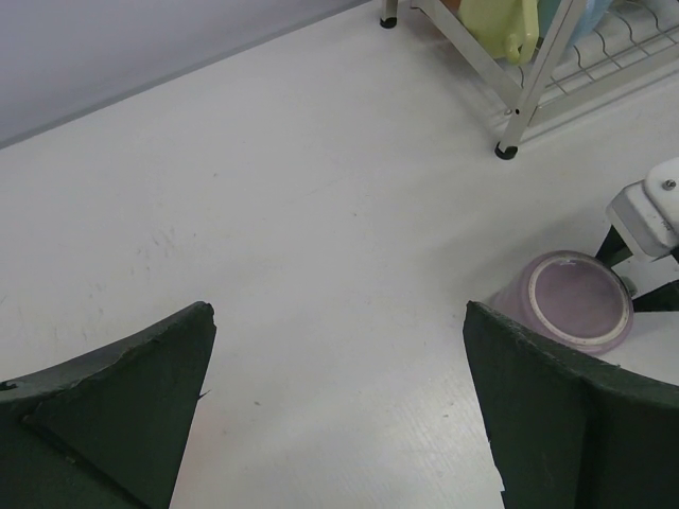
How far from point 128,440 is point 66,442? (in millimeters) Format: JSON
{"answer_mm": 21}

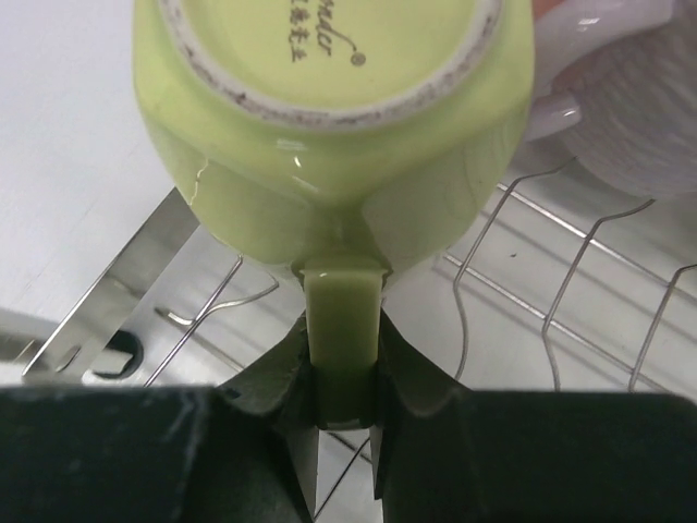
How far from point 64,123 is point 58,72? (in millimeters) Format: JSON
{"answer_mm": 36}

